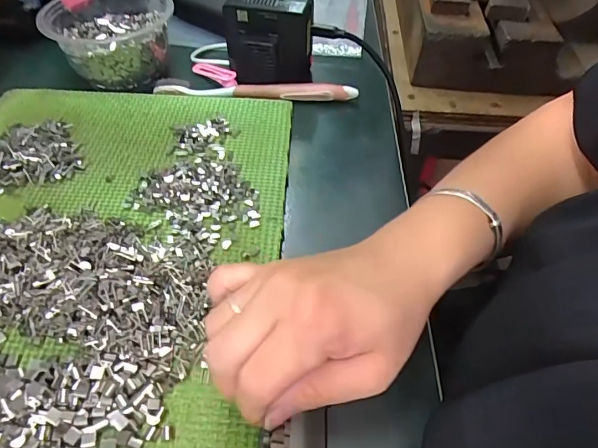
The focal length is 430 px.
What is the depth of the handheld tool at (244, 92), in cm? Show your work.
Edges: (153, 92), (359, 92)
Real size parallel to the image plane ≈ 18.6 cm
Size in the image = 359 − 153 = 206 px
Depth = focal length × real size ÷ size in the image = 430 × 18.6 ÷ 206 = 38.8 cm
